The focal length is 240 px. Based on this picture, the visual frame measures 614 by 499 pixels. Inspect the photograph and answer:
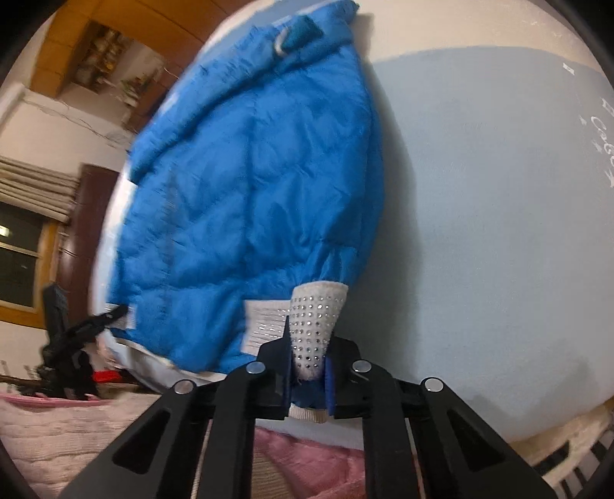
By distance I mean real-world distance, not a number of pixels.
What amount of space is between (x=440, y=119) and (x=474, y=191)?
0.203 ft

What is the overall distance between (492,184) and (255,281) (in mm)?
173

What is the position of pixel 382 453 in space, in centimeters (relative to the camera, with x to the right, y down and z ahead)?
(1.7, 4.4, 3.9)

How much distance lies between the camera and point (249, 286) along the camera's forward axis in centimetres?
16.8

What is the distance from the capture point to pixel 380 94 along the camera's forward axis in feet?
0.505

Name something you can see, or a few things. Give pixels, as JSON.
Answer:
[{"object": "hem band", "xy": [317, 323]}]

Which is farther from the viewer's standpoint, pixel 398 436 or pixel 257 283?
pixel 257 283

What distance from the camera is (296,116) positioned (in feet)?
0.535

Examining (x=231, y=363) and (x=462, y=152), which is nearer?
(x=462, y=152)

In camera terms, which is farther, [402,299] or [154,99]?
[154,99]

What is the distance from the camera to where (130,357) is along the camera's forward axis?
33.5 cm

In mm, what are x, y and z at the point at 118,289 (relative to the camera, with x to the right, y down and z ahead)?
(-306, 45, 289)

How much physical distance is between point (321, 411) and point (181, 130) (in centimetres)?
36.8

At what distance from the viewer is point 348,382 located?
70mm

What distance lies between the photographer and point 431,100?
13.1 cm

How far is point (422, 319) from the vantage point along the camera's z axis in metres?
0.118

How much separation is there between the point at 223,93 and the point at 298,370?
0.306 meters

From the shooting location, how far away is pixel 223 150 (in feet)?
0.652
